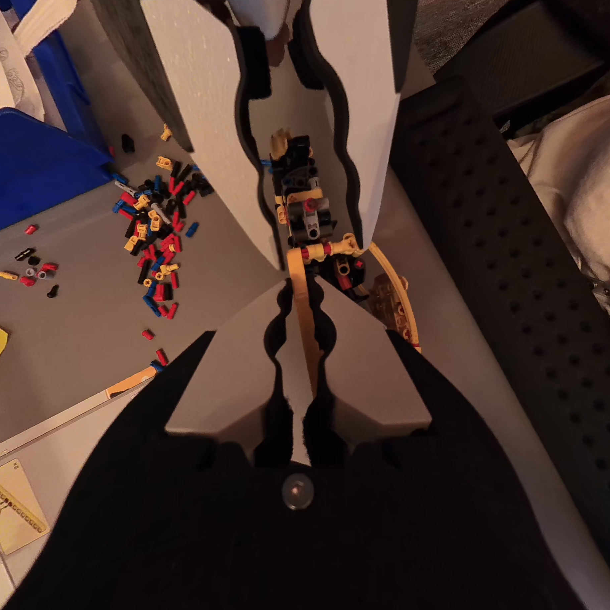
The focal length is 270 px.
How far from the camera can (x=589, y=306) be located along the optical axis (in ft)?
0.782

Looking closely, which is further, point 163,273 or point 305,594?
point 163,273

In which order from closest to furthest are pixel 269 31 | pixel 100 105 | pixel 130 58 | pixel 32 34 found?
pixel 130 58 → pixel 269 31 → pixel 32 34 → pixel 100 105

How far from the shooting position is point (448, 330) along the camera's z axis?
0.257 meters

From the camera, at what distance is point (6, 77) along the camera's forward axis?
0.204 m

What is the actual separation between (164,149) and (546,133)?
399mm

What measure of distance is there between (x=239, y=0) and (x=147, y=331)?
9.65 inches

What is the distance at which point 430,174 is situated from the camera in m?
0.248

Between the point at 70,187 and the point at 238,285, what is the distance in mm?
180

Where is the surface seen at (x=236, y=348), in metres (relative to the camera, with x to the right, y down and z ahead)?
(-0.022, 0.014, 0.087)

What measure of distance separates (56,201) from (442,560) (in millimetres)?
367

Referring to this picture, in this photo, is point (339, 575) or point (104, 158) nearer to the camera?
point (339, 575)

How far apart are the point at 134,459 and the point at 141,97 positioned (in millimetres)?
349

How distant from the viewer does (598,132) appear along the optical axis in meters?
0.265

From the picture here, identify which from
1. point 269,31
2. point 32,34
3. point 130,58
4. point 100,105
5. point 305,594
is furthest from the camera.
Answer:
point 100,105

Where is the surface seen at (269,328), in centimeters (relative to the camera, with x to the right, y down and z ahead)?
(-1.3, 0.8, 9.6)

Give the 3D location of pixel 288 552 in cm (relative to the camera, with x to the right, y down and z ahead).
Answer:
(-0.3, 3.9, 4.2)

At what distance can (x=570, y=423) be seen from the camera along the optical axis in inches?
9.14

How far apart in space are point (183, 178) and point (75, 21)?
20.6 cm

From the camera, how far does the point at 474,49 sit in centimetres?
29.1

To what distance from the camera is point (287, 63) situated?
0.273m

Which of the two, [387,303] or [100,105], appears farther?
[100,105]

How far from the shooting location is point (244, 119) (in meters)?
0.111
